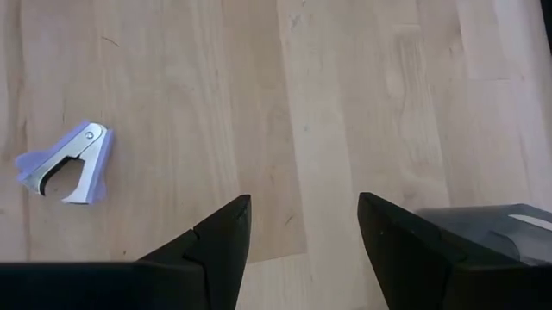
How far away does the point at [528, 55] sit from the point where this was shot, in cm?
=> Depth: 29.4 cm.
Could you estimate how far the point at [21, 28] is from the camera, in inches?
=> The camera is 7.6 in from the point at [21, 28].
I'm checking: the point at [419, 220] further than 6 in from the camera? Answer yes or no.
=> No.
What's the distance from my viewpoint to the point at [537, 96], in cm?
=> It's about 29.0 cm away.
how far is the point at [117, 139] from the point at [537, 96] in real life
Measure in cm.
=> It's about 40.1 cm.
